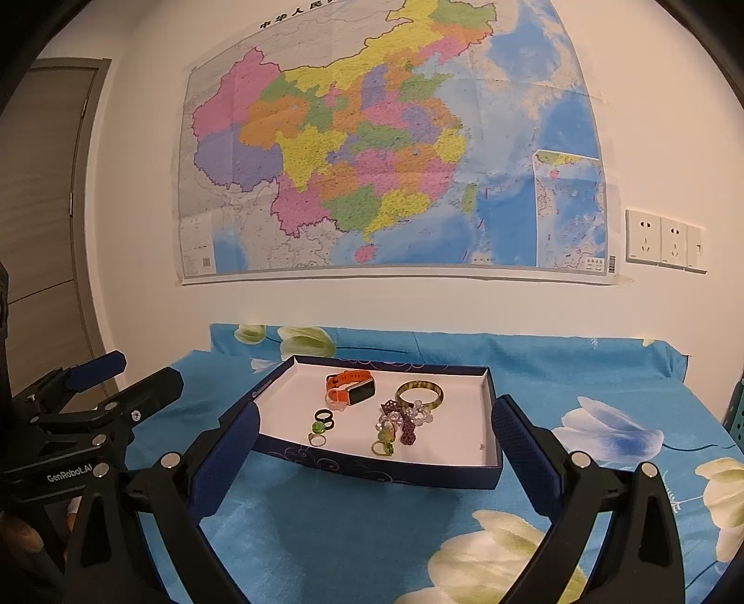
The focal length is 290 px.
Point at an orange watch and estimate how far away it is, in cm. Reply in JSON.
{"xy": [360, 390], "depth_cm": 35.8}
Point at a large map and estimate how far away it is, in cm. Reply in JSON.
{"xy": [357, 133], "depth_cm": 39.5}
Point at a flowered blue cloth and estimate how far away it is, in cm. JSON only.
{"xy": [295, 533], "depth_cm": 17.6}
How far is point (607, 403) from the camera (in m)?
0.28
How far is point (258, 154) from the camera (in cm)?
45.7
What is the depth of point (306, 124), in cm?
41.2
